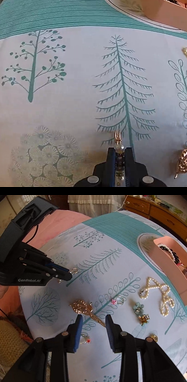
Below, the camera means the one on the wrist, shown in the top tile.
[request] How far apart, point to point, are pixel [39, 81] and the beaded earring at [120, 148]?
[reply] 0.11m.
[request] how far away is pixel [172, 70] from pixel [186, 53]
[reply] 0.05m.
[request] Find the difference in distance from the camera, pixel [87, 12] versus pixel [39, 81].
[reply] 0.05m.
